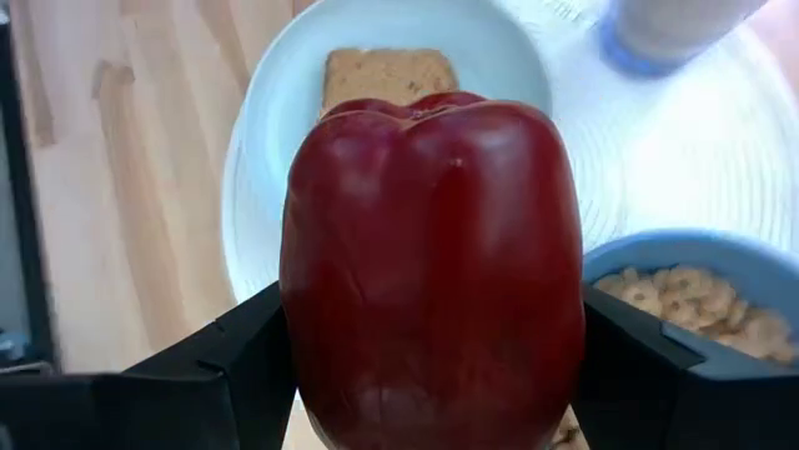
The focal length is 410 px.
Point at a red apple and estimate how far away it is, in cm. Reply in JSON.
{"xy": [430, 270], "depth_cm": 6.8}
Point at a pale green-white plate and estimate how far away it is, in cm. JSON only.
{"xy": [270, 113], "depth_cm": 29.2}
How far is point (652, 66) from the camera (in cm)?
25.5
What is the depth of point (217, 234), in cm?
29.1
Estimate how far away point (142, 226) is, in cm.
30.2
